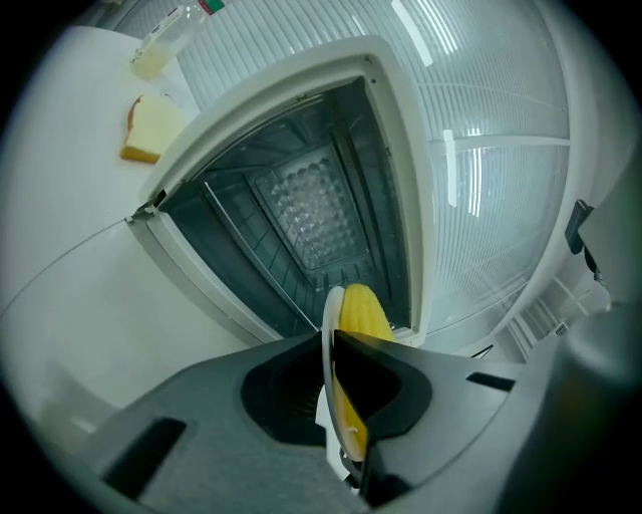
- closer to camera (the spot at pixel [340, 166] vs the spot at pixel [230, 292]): the spot at pixel [230, 292]
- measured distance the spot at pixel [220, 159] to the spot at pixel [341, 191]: 10 inches
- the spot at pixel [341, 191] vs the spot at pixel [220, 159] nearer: the spot at pixel [220, 159]
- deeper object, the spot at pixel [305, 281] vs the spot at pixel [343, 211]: the spot at pixel [305, 281]
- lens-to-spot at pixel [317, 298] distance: 15 inches
